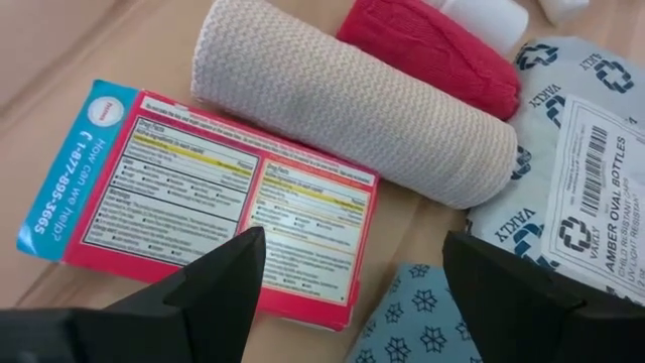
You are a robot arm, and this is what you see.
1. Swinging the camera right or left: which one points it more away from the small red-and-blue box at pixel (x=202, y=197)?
right
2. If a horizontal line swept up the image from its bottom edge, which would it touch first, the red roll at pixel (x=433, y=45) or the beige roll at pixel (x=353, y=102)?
the beige roll
